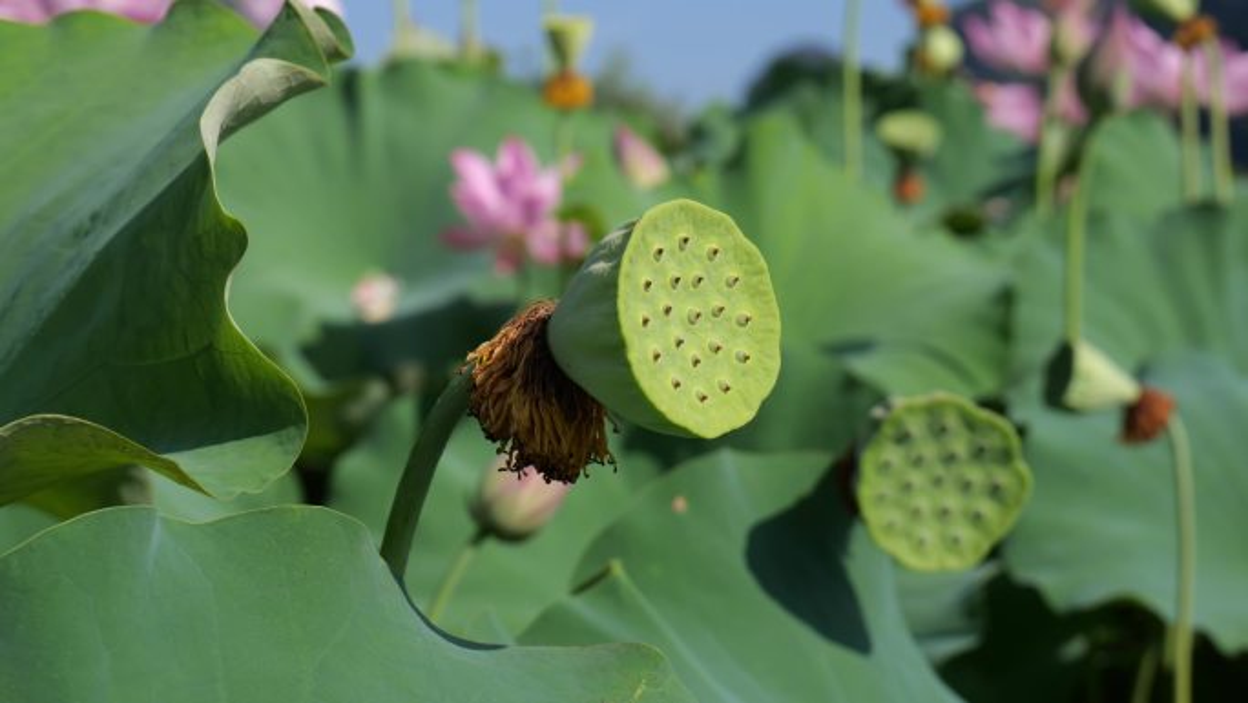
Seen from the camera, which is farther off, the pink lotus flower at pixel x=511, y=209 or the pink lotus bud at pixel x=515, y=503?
pink lotus flower
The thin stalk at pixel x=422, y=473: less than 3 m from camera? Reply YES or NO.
YES.
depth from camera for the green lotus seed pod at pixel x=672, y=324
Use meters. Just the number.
1.06
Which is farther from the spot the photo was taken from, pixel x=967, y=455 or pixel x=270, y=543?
pixel x=967, y=455
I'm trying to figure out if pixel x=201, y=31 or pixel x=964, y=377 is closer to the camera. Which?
pixel x=201, y=31
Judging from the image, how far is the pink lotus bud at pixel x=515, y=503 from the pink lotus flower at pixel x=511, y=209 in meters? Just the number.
0.99
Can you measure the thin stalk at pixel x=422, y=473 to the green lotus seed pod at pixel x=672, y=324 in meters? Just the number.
0.13
